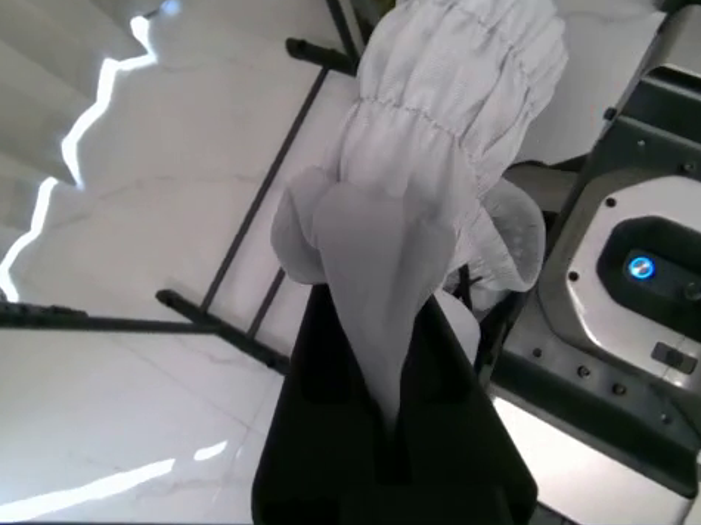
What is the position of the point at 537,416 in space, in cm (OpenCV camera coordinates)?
(12.6, 10.4, 32.8)

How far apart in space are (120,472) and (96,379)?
0.785 ft

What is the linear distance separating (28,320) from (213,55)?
944 millimetres

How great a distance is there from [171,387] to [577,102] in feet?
3.736

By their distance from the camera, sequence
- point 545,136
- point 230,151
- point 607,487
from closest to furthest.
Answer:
point 607,487 → point 545,136 → point 230,151

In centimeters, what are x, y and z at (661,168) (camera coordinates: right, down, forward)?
(23.1, -7.0, 36.9)

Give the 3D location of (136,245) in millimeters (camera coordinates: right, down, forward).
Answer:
(-567, -45, 1237)

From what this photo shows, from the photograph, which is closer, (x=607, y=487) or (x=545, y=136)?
(x=607, y=487)

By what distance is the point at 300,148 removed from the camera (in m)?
1.184

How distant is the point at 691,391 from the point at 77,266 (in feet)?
4.427

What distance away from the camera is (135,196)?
1262mm

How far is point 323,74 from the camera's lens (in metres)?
1.197

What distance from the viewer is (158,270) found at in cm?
121.2

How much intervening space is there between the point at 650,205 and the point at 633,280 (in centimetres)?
5.4

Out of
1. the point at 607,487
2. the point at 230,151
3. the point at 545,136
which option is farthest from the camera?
the point at 230,151

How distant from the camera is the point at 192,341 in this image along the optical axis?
1.155 metres

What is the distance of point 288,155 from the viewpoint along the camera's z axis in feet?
3.894

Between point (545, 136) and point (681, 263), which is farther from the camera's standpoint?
point (545, 136)

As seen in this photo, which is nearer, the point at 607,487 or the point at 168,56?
the point at 607,487

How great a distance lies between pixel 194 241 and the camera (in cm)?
120.6

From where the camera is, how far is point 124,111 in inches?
51.62

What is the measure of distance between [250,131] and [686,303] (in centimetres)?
107.2

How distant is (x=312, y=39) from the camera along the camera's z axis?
123.1cm
